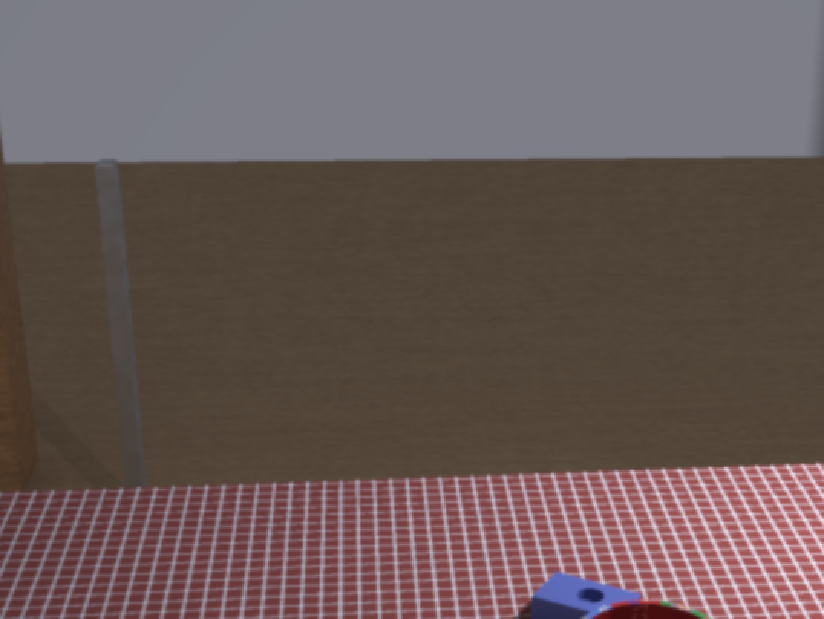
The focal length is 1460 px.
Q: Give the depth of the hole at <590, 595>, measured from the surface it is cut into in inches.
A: 0.3 in.
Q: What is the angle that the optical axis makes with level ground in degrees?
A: 20 deg.
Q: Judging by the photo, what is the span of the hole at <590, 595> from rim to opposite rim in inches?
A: 0.7 in.
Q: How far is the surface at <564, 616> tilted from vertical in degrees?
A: 0 deg.
